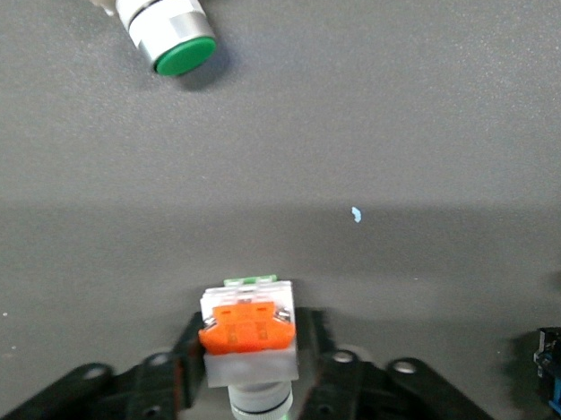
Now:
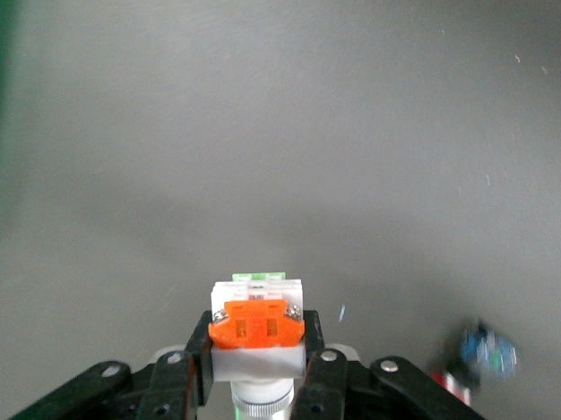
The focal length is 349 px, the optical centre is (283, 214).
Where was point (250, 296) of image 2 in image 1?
moved
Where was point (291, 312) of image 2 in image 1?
moved
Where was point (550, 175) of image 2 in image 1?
out of view
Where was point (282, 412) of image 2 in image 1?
moved
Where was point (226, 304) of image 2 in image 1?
moved
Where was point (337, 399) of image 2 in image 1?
on the gripper
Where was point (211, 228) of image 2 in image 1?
[16, 140]
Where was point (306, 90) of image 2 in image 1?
out of view
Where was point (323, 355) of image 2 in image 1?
on the gripper
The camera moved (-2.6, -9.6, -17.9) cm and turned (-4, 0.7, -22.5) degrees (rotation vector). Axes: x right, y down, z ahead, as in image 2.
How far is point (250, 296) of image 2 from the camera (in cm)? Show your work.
In image 1: it moved, so can't triangulate
Depth ~ 13.7 cm
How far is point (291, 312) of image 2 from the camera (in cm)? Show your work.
In image 1: it moved, so can't triangulate
Depth ~ 13.7 cm
